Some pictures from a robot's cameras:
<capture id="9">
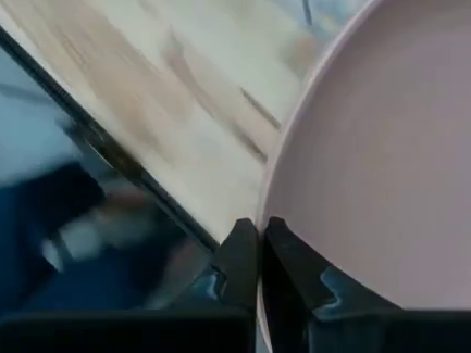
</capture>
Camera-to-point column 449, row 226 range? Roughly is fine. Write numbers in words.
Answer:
One hundred fifty-six millimetres
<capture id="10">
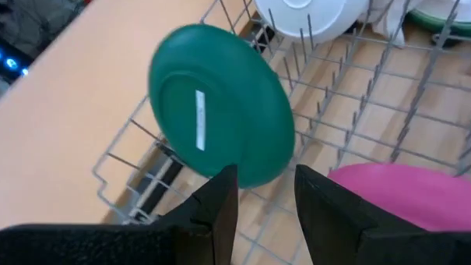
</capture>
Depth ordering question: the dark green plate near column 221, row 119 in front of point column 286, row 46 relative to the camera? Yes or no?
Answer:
Yes
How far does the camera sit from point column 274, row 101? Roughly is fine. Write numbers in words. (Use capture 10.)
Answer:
Two hundred seventy-five millimetres
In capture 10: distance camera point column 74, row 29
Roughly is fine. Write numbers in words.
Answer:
Nine hundred forty-five millimetres
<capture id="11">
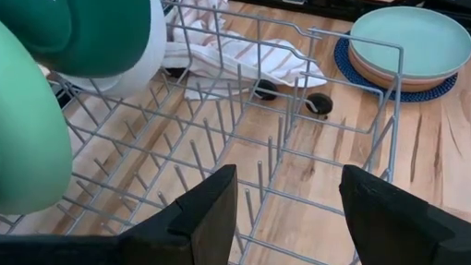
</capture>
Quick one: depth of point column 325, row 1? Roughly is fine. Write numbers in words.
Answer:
Six hundred forty-two millimetres
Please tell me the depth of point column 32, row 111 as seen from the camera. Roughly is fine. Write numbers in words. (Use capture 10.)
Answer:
Eight hundred nine millimetres
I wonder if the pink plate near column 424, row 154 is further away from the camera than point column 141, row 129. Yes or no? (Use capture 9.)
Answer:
No
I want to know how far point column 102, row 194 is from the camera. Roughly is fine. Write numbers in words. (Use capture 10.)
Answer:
Five hundred sixty-nine millimetres
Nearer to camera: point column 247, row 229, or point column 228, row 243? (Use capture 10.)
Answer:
Point column 228, row 243
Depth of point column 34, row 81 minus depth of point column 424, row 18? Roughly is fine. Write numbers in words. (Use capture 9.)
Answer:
Three hundred two millimetres
